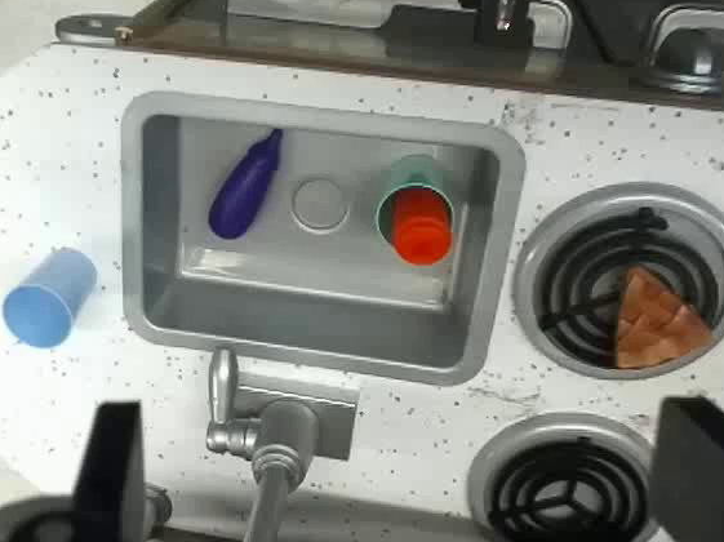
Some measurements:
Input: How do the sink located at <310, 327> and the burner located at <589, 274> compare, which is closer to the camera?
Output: the burner
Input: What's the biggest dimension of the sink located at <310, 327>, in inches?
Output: 10.0 in
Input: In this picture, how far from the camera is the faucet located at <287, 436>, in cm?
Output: 67.3 cm
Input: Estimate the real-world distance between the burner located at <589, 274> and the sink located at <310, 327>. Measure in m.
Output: 0.197 m
